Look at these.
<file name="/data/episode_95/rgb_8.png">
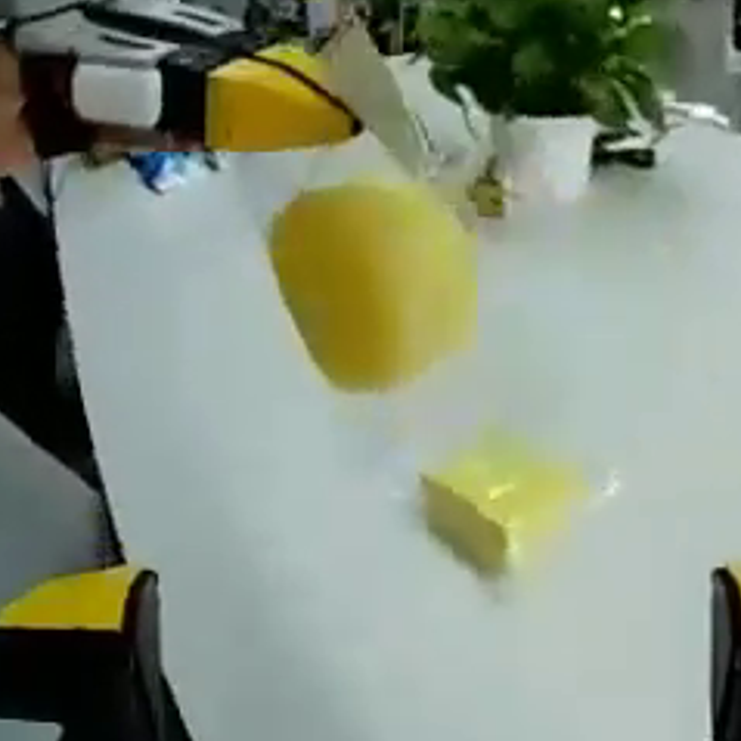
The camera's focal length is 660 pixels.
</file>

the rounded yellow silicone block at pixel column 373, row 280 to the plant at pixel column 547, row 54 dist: 661mm
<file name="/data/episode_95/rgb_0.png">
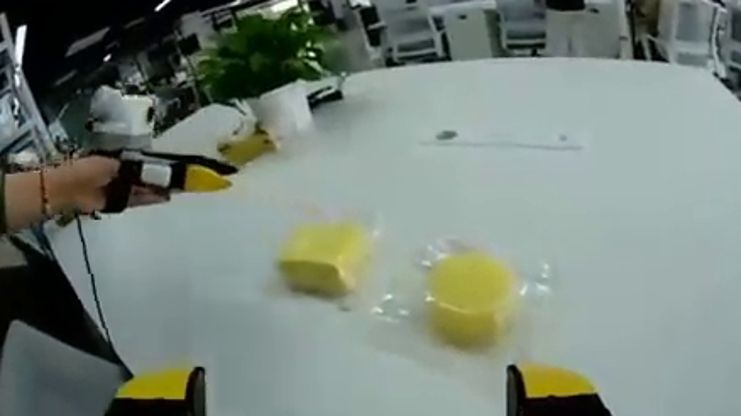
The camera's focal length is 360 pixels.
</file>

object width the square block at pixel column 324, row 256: 96mm
